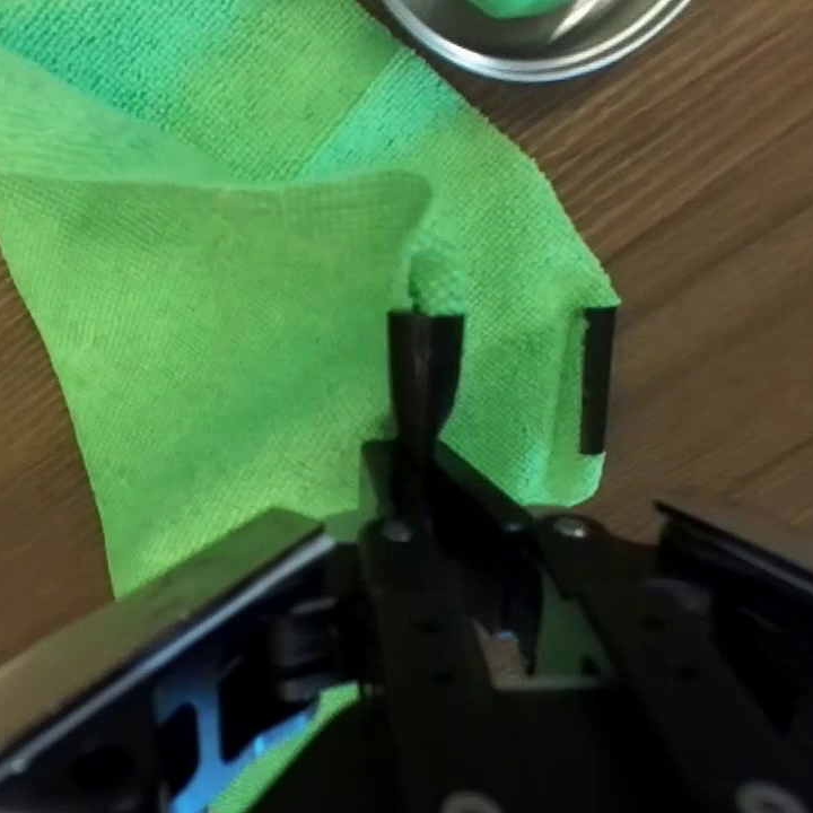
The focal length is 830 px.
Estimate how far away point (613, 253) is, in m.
0.26
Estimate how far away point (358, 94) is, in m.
0.24
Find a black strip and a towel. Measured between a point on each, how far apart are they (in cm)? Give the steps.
Black strip: pixel (597, 314), depth ≈ 26.3 cm
Towel: pixel (232, 162), depth ≈ 24.6 cm
Difference in the image plane ≈ 12.3 cm
Depth difference = 26.3 − 24.6 = 1.7 cm
Straight-line distance = √(difference in the image plane² + depth difference²) = √(12.3² + 1.7²) = 12.4 cm
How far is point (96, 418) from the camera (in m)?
0.27
